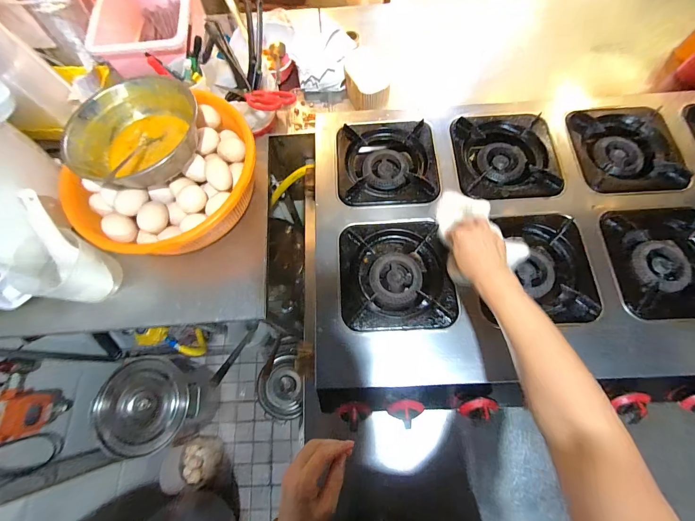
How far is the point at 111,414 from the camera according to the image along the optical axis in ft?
3.424

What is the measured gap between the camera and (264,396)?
112.6 centimetres

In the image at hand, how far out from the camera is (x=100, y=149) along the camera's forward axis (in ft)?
1.730

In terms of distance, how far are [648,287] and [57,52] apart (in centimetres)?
124.5

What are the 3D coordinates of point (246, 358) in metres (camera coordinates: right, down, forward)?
(-0.433, 0.421, 1.347)

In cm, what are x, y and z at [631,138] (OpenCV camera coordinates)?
(54.1, -23.2, 59.9)

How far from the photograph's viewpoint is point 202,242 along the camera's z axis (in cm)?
54.5

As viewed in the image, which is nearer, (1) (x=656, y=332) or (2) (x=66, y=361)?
(1) (x=656, y=332)

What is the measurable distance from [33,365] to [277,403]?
0.731 metres

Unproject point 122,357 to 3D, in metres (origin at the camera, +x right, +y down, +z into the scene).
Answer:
(-0.872, 0.376, 1.221)

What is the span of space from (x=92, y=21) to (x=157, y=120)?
1.099 ft

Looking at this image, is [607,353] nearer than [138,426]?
Yes

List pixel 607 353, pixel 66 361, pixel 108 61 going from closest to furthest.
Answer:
pixel 607 353 → pixel 108 61 → pixel 66 361

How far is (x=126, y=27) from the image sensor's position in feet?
2.426

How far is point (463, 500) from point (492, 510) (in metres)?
0.048

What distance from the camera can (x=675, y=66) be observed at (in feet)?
2.362

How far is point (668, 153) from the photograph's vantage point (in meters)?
0.583

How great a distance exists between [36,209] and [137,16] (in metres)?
0.588

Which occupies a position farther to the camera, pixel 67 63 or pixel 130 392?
pixel 130 392

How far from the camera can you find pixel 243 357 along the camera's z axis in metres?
1.344

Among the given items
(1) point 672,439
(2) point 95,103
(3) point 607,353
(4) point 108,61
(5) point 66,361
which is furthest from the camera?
(1) point 672,439

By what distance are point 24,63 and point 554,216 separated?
3.392 ft

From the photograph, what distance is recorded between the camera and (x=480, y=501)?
0.527 m
